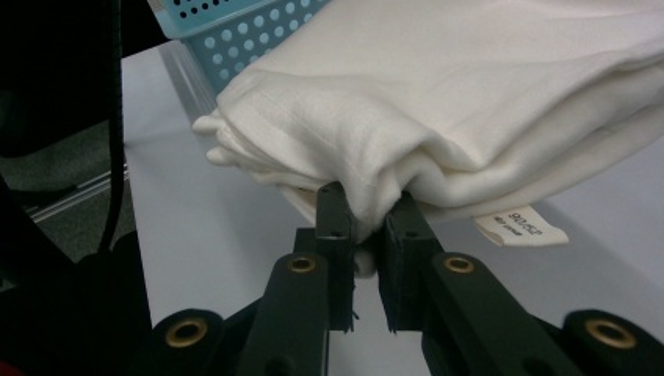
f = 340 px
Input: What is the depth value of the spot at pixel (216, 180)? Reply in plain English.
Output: Its depth is about 27.6 cm.
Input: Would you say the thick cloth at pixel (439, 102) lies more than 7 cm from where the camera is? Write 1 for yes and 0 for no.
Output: 1
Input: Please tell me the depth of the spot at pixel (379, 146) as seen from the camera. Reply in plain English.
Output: I'd say 8.8 cm.
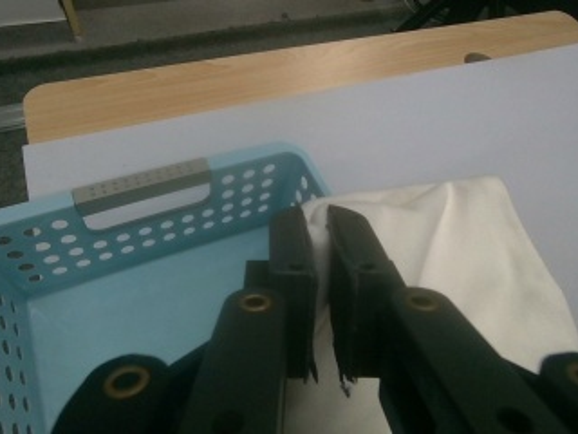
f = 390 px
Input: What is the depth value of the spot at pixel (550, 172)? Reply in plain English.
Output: Its depth is about 41.8 cm.
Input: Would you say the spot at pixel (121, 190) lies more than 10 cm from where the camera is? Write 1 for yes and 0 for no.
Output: 1
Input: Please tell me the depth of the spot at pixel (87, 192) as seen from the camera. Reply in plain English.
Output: I'd say 22.0 cm.
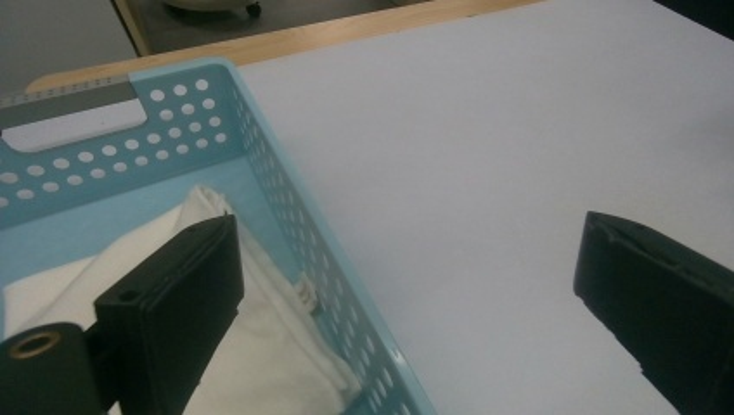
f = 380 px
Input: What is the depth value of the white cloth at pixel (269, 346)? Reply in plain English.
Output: Its depth is about 19.4 cm.
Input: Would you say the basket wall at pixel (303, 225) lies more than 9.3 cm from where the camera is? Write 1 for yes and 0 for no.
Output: 1
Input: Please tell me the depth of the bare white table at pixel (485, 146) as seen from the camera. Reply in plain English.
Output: I'd say 33.8 cm.
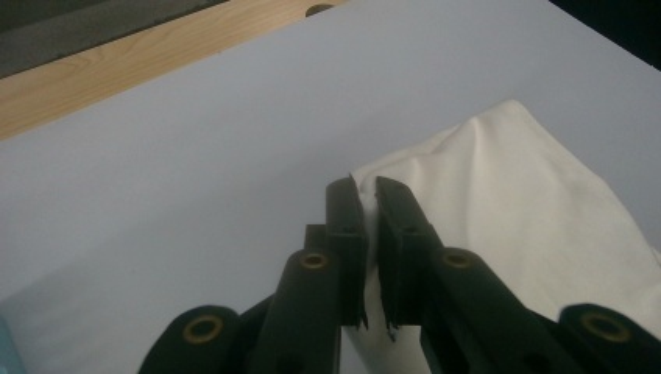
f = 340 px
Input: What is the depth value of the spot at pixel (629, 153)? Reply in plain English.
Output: Its depth is about 31.9 cm.
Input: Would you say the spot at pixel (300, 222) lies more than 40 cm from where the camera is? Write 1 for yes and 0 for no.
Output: 0
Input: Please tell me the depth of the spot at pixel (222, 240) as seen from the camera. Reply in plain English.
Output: I'd say 24.2 cm.
